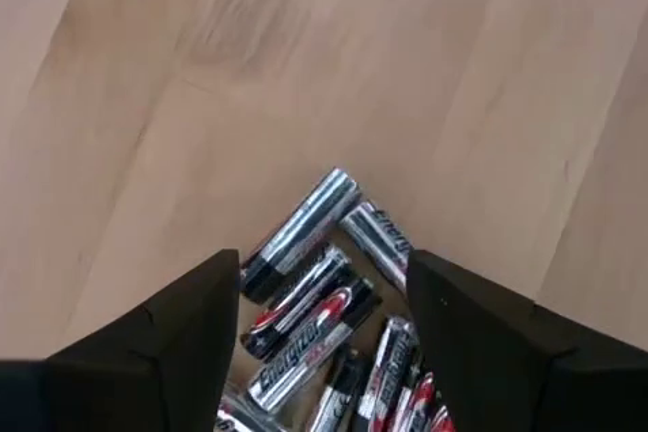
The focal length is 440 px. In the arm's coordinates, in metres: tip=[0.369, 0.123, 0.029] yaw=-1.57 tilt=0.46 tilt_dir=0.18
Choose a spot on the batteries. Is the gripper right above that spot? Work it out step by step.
Batteries: at (317, 310)
Where the gripper would land: (334, 261)
Error right in the picture ≈ -0.006 m
Error up in the picture ≈ -0.016 m
Picture right, in the arm's axes = (cos(yaw), sin(yaw)) = (cos(-1.57), sin(-1.57)) = (0.001, -1.000)
Picture up, in the arm's axes = (-sin(yaw), cos(yaw)) = (1.000, 0.001)
Move = error right × picture right + error up × picture up = -0.006 × (0.001, -1.000) + (-0.016) × (1.000, 0.001) = (-0.016, 0.006) m
New position = tip + move = (0.369, 0.123) + (-0.016, 0.006) = (0.353, 0.129) m
Length of the move = √((-0.016)² + 0.006²) = 0.017 m
Lined up (within 0.02 m)? 0.017 < 0.02, so yes
